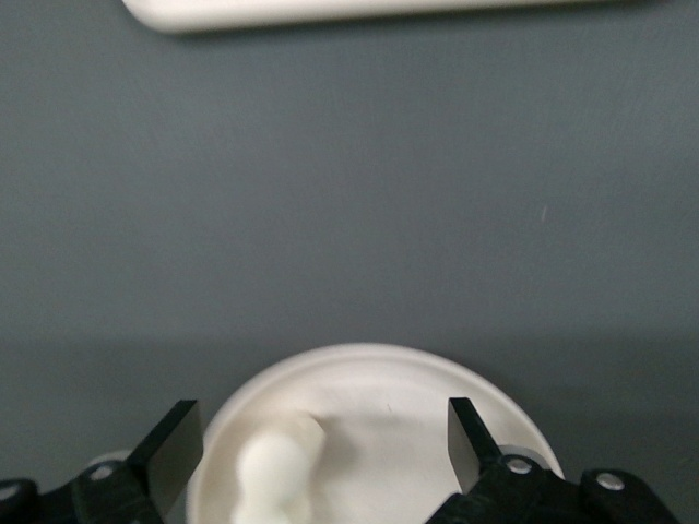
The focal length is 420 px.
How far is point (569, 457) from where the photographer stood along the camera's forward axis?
9.02 inches

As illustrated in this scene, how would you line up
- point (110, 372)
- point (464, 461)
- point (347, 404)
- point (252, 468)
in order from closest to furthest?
1. point (464, 461)
2. point (252, 468)
3. point (347, 404)
4. point (110, 372)

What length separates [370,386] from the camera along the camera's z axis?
0.766 ft

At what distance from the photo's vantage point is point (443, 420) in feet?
0.76

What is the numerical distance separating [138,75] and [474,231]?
8.23 inches

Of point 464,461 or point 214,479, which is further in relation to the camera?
point 214,479

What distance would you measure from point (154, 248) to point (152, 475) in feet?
0.53

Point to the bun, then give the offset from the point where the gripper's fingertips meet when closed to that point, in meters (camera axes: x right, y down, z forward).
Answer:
(274, 475), offset (-0.029, 0.042, 0.046)

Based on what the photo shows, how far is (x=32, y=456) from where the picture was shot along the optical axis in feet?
0.88

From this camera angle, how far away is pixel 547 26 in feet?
0.70

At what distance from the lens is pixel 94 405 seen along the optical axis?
0.26m

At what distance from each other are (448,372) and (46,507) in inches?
6.59

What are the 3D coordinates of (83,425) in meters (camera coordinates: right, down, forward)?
(-0.169, 0.099, 0.263)

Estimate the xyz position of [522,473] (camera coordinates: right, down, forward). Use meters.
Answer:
(0.041, 0.050, 0.102)

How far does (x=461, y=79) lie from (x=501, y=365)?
15.4 centimetres

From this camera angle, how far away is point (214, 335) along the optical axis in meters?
0.25

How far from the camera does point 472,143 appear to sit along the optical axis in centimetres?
22.2

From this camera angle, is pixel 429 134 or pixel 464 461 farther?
pixel 429 134
